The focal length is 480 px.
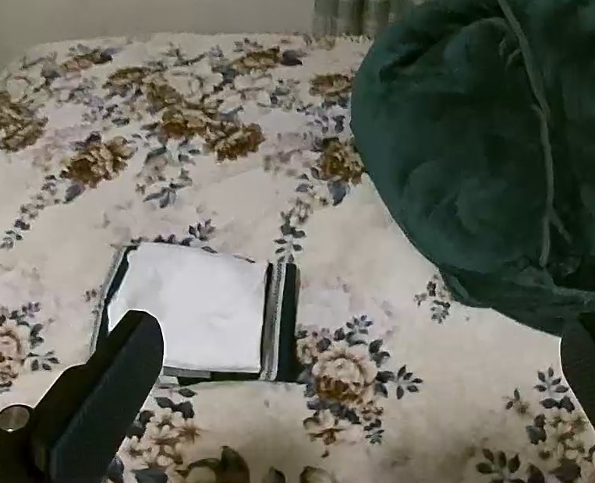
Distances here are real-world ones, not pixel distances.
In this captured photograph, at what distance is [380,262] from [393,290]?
0.055 meters

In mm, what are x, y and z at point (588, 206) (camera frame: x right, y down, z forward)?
(473, -45, 681)

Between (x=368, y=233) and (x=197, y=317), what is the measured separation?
0.329 meters

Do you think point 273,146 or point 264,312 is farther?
point 273,146

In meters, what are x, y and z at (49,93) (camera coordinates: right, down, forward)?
(-0.668, -0.362, 1.106)

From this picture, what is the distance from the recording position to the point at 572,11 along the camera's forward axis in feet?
2.332

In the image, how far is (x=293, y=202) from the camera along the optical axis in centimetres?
84.6

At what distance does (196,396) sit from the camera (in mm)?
613

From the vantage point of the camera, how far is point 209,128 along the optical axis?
985 mm

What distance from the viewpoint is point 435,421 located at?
1.939 ft

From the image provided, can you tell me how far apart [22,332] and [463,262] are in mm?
699

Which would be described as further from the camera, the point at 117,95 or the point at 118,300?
the point at 117,95

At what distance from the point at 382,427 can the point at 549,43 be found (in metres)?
0.706

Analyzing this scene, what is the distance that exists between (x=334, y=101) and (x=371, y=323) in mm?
554

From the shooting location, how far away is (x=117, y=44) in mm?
1264

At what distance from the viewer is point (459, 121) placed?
2.434 ft

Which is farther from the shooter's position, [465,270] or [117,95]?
[117,95]

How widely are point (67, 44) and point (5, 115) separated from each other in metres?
0.378

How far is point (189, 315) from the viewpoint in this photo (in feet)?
2.042

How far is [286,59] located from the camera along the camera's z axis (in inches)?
45.65

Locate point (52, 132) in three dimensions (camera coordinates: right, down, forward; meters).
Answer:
(-0.576, -0.232, 0.992)
